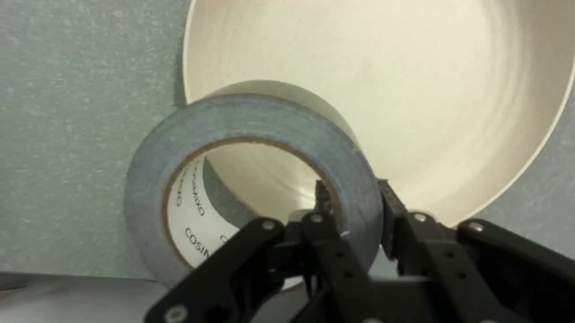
| depth to pixel (267,103) | 132 mm |
| camera range to pixel (524,163) | 234 mm |
| pixel (200,107) distance to camera | 133 mm |
| pixel (101,149) depth | 270 mm |
| line length pixel (406,197) to pixel (524,163) | 84 mm |
| pixel (22,132) depth (from camera) | 266 mm |
| depth to pixel (406,197) | 267 mm |
